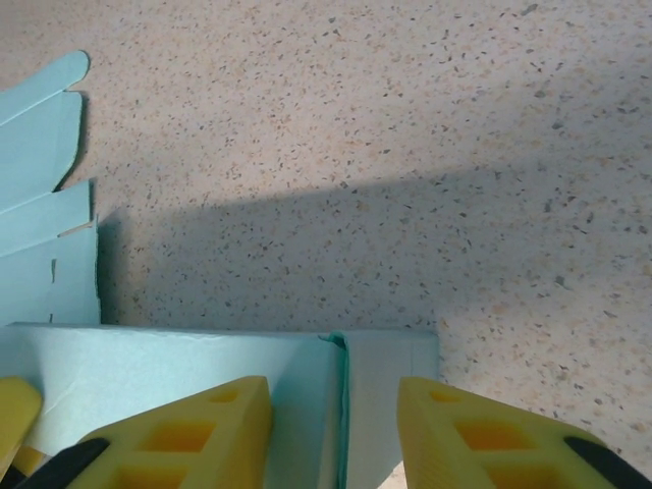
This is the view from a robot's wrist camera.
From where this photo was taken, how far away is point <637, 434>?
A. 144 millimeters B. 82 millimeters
A. 144 millimeters
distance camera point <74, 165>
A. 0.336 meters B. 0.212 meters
A. 0.336 meters
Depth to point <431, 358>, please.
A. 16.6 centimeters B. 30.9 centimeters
A. 16.6 centimeters
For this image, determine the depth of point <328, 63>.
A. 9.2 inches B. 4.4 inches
A. 9.2 inches
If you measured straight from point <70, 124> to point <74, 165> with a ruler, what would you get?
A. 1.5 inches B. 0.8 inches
A. 1.5 inches
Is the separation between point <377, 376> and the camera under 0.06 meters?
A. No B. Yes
A. No
